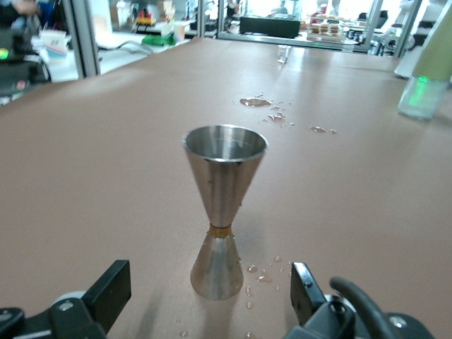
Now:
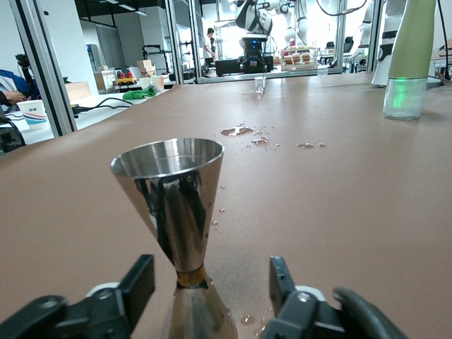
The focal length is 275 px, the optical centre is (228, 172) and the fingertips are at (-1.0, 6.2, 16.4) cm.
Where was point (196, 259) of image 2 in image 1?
[228, 220]
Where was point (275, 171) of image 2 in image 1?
[287, 150]
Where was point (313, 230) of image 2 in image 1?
[313, 209]
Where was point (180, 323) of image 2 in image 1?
[205, 263]
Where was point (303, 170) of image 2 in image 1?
[312, 153]
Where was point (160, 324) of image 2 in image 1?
[184, 261]
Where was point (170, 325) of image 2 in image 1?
[195, 261]
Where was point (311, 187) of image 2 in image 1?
[316, 171]
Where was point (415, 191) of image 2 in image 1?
[407, 191]
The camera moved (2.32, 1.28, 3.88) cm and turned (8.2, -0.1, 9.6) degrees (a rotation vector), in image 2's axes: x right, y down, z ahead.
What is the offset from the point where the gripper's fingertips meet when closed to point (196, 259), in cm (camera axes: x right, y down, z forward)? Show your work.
Same point in image 1: (228, 220)
Lens distortion: small
Corrected for the turn = (228, 220) rotated by (-8.2, 0.1, -9.6) degrees = (240, 261)
Parallax in x = 240 − 196 = 44 px
Pixels from centre = 240 − 228 = 12 px
Depth = (focal length × move right − pixels from centre × move ahead) ÷ parallax = (275 × 2.32 − 12 × 3.88) ÷ 44 = (638 − 46.56) ÷ 44 = 591.44 ÷ 44 = 13.4 cm
Right of the camera = (x − centre x) × depth ÷ focal length = (196 − 228) × 13.4 ÷ 275 = -1.6 cm
Down from the camera = (y − centre y) × depth ÷ focal length = (259 − 172) × 13.4 ÷ 275 = 4.2 cm
From the fingertips = (right, down, depth) − fingertips = (-1.6, 4.2, 13.4) − (-1.0, 6.2, 16.4) = (-0.6, -2.0, -3.0) cm
Is that point where the fingertips would close? no
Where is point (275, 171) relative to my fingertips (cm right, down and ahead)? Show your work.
Same point in image 1: (287, 150)
Lens distortion: small
Corrected for the turn = (287, 150) rotated by (-8.2, 0.1, -9.6) degrees = (286, 180)
Parallax in x = 286 − 275 = 11 px
Pixels from centre = 286 − 228 = 58 px
Depth = (focal length × move right − pixels from centre × move ahead) ÷ parallax = (275 × 2.32 − 58 × 3.88) ÷ 11 = (638 − 225.04) ÷ 11 = 412.96 ÷ 11 = 37.5 cm
Right of the camera = (x − centre x) × depth ÷ focal length = (275 − 228) × 37.5 ÷ 275 = 6.4 cm
Down from the camera = (y − centre y) × depth ÷ focal length = (171 − 172) × 37.5 ÷ 275 = -0.1 cm
From the fingertips = (right, down, depth) − fingertips = (6.4, -0.1, 37.5) − (-1.0, 6.2, 16.4) = (7.4, -6.3, 21.1) cm
Is that point where the fingertips would close? no
